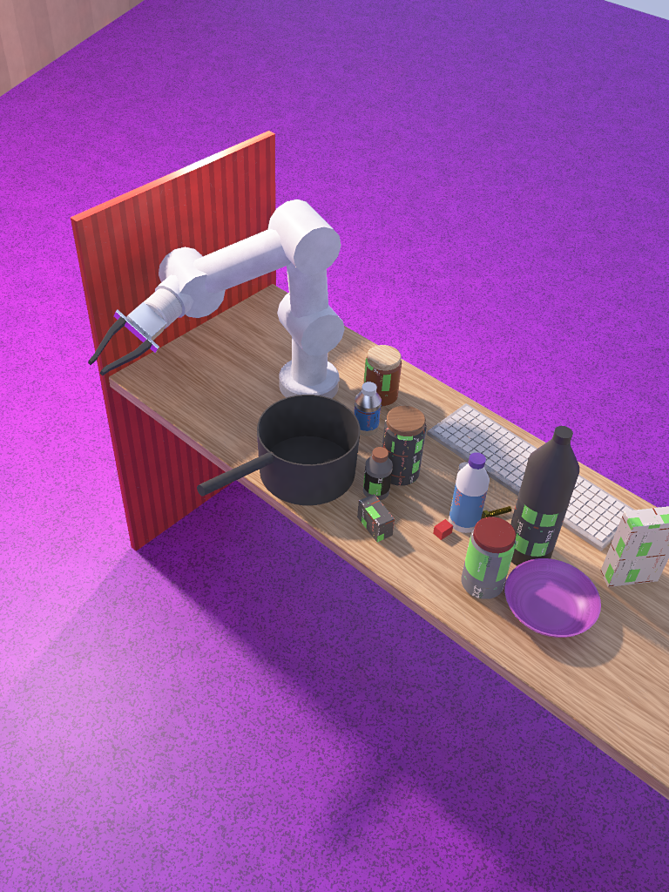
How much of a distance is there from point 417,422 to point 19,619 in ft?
3.902

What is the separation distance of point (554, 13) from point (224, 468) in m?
4.756

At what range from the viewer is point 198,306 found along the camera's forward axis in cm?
183.2

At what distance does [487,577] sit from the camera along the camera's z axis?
1.573m

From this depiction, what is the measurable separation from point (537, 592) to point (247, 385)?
0.784 metres

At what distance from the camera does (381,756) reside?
6.708 ft

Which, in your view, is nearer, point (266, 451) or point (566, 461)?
point (566, 461)

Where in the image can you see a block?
[442, 530]

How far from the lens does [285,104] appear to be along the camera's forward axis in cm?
443.1

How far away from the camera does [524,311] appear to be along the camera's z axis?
328.3 cm

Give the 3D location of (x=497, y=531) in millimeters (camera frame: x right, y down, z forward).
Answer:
(279, 147, 1547)

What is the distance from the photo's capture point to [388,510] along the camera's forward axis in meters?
1.697

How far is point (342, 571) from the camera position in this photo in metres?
2.411

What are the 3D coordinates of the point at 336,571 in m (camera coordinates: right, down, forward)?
(0.006, 0.335, 2.410)

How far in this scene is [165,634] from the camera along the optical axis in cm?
225.0

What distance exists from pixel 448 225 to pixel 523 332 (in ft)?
2.393

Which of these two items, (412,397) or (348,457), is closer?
(348,457)

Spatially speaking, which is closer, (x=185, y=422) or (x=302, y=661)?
(x=185, y=422)
